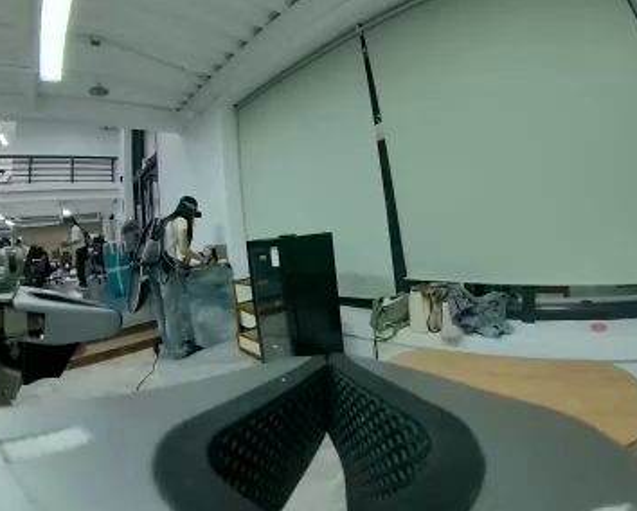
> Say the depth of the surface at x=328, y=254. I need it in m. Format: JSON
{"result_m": 1.62}
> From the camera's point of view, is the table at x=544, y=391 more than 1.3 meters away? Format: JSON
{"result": false}
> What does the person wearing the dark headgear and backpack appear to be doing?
Handling something at a work surface
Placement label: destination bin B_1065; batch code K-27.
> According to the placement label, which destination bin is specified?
Bin B_1065
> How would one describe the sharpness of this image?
The image is somewhat soft and low in resolution, with little fine detail in the background.
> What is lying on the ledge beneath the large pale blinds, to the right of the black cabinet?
Bags and crumpled fabric
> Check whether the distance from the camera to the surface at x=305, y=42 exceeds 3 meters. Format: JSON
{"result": false}
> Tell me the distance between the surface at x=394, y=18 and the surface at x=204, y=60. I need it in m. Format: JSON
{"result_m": 1.86}
